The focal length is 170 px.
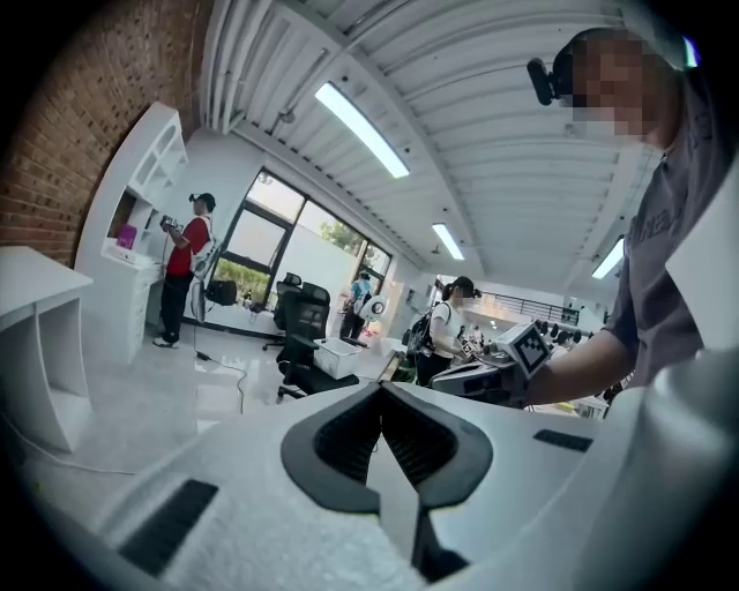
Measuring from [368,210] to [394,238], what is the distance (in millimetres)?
988

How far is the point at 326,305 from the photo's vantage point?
1673mm

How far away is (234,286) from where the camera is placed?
7.459 feet

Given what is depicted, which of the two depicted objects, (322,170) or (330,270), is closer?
(322,170)

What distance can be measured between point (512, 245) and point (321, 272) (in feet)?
12.213

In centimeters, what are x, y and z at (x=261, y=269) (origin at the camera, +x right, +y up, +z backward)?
(-194.0, 48.8, -265.7)

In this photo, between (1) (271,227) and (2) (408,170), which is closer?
(2) (408,170)

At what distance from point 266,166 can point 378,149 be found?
209.4 cm

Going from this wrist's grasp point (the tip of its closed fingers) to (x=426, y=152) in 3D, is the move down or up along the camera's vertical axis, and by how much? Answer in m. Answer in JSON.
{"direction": "up", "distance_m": 1.565}

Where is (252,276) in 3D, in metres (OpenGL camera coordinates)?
(-2.065, 0.364, -2.575)

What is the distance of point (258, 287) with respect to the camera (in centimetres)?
267.2

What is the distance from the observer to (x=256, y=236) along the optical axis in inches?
98.02

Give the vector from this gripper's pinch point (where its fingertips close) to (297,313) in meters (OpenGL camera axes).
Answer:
(-0.652, -0.073, -1.260)

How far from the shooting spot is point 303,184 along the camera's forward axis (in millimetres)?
2592

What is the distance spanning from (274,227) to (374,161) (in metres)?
1.956

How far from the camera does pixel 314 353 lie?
1.416 metres

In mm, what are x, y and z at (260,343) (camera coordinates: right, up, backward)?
(-1754, -693, -2348)

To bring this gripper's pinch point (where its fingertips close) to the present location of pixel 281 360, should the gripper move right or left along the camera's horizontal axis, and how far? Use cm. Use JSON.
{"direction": "left", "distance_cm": 74.5}

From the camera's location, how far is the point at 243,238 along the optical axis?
2.345 meters

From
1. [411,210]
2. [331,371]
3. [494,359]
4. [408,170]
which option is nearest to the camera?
[494,359]

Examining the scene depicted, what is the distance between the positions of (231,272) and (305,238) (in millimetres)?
1423

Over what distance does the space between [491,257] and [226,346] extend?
503.4 cm

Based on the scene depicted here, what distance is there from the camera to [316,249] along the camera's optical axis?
325.3 cm

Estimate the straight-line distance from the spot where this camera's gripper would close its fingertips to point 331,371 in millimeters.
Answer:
1329

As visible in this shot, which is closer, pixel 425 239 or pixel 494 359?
pixel 494 359

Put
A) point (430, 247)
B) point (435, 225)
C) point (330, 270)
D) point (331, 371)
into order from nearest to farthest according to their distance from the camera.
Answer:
point (331, 371)
point (435, 225)
point (330, 270)
point (430, 247)

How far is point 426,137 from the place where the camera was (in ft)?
4.573
